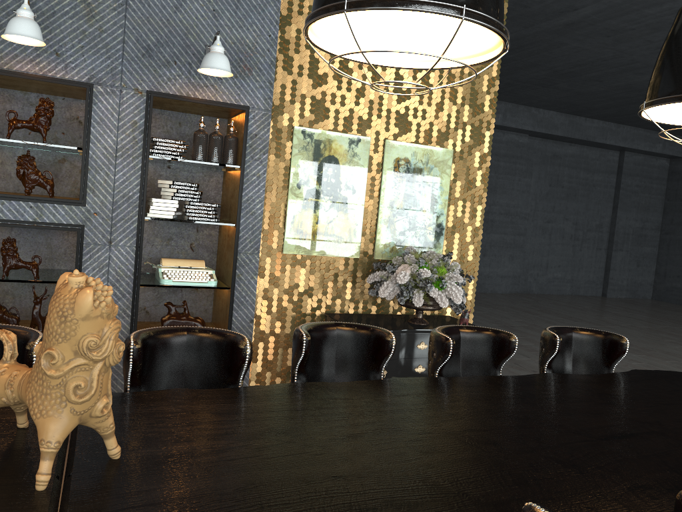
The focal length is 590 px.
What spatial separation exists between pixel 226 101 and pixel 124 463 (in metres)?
3.35

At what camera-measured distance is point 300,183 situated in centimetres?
500

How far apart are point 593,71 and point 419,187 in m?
6.13

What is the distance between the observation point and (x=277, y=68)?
15.9 ft

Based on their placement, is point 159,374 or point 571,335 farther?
point 571,335

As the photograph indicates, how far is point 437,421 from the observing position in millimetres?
2139

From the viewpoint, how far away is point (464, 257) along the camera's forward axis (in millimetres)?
5746

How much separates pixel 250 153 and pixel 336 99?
1.00 meters

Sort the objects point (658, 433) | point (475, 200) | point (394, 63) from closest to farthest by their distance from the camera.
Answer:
point (394, 63) → point (658, 433) → point (475, 200)

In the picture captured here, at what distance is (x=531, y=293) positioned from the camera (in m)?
14.7

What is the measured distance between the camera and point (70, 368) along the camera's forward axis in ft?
4.68

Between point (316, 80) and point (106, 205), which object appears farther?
point (316, 80)

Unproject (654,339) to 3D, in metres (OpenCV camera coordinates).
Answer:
(5.19, 1.47, 9.79)

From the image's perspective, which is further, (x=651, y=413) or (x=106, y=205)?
(x=106, y=205)

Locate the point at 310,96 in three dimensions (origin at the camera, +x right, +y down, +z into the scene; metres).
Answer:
(-0.26, -1.30, 4.99)

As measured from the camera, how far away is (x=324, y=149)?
5.05 metres

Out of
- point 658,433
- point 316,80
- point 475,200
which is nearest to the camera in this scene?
point 658,433

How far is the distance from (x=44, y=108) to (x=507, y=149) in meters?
11.5

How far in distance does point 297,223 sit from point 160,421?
3.22m

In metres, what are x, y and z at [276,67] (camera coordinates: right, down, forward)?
(-0.53, -1.50, 4.86)

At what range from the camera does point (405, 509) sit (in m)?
1.48

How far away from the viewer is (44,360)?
1.43 meters

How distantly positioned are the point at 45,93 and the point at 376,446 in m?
3.91
